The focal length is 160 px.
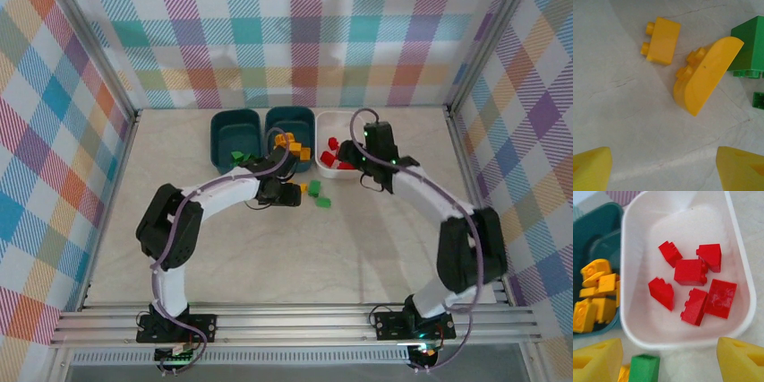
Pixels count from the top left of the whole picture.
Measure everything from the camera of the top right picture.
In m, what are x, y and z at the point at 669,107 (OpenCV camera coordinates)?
(0.001, 0.010, 0.138)

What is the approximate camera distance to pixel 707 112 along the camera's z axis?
0.146m

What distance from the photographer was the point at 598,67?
12.2 centimetres

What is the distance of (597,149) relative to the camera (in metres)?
0.083

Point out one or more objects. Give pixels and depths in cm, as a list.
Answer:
- table (597, 99): 12.4 cm

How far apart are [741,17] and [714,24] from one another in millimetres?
27

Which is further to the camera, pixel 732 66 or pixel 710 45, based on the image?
pixel 732 66

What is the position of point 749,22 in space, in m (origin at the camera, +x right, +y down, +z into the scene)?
(0.062, -0.055, 0.120)

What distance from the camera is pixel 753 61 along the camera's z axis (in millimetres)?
115

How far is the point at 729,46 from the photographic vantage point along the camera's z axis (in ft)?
0.360

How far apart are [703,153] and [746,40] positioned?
0.343 feet

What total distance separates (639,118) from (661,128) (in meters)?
0.022

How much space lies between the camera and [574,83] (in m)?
0.120

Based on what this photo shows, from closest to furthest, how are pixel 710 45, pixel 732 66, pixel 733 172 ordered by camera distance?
pixel 733 172
pixel 710 45
pixel 732 66

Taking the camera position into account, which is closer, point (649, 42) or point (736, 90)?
point (649, 42)

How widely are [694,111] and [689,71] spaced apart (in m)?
0.028

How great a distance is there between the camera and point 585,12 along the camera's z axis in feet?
0.381

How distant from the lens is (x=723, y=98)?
148mm
